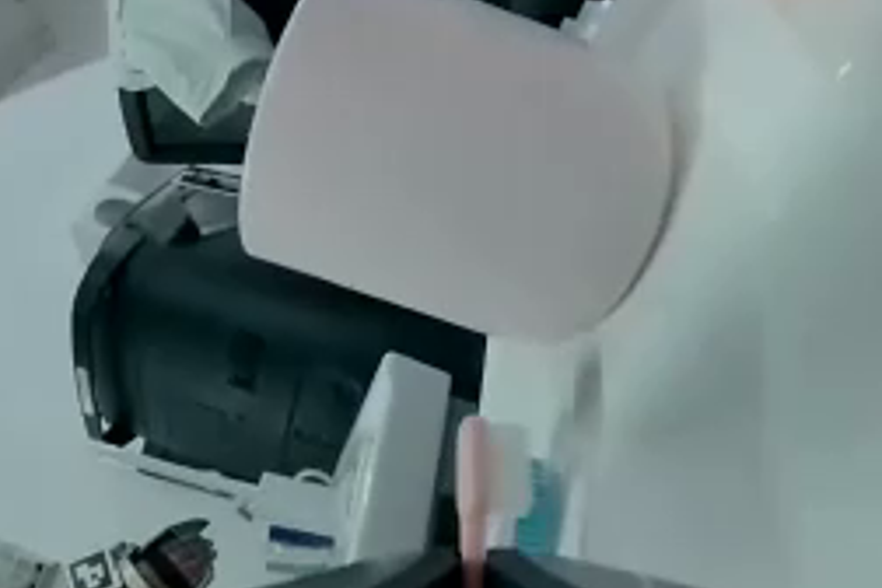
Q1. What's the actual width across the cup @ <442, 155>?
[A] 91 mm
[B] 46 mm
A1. [A] 91 mm

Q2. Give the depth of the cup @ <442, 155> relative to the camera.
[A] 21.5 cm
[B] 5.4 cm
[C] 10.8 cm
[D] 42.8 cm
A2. [C] 10.8 cm

